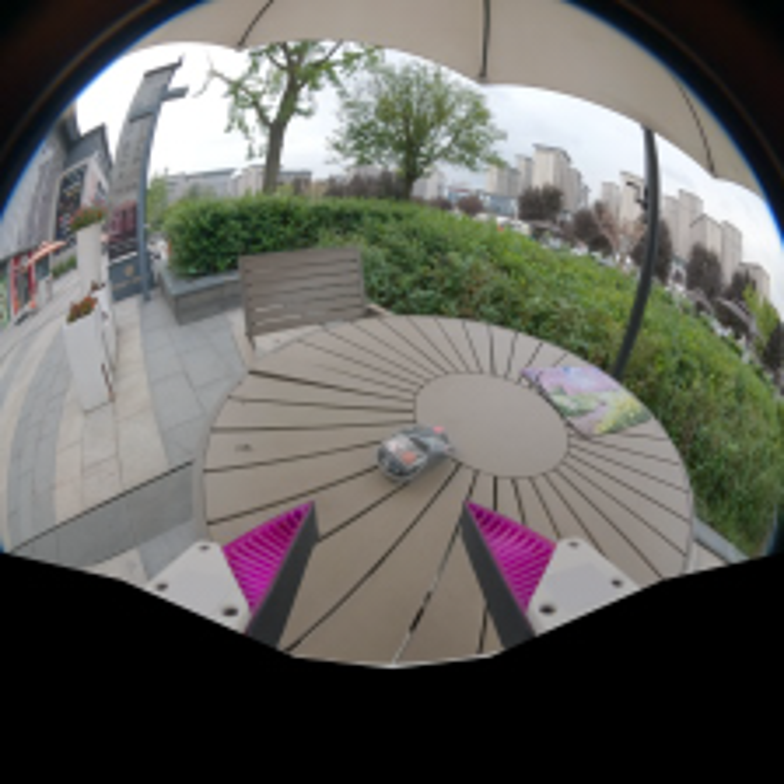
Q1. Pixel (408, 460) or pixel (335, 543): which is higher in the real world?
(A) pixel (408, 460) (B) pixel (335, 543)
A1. A

